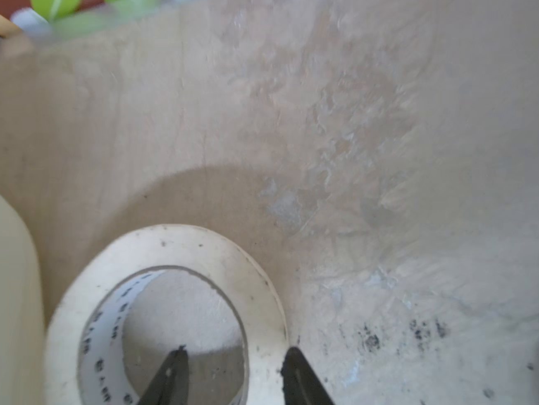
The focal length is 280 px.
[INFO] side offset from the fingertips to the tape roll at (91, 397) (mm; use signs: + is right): -69
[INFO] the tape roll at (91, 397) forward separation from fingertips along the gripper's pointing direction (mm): 19
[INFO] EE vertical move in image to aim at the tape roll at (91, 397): down
